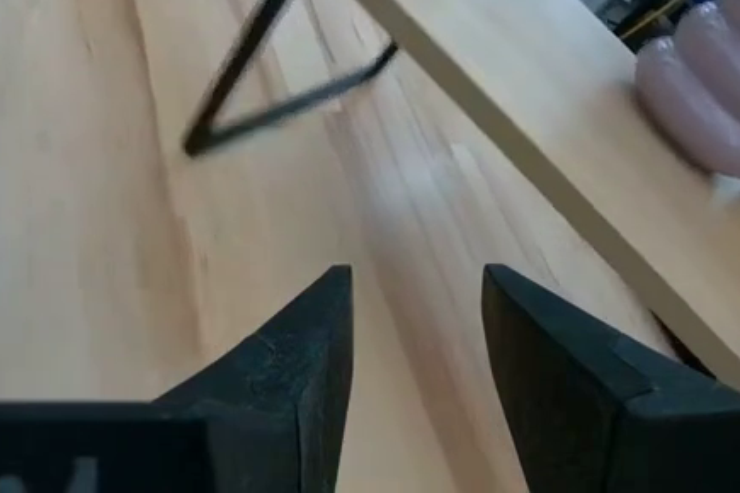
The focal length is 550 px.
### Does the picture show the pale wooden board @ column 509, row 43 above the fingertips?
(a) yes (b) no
a

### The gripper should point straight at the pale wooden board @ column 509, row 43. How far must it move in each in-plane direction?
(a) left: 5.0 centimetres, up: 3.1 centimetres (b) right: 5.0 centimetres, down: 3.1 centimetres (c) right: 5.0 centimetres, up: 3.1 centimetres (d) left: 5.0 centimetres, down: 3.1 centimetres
c

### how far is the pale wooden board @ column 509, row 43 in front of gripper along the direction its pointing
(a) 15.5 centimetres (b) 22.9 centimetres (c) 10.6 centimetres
a

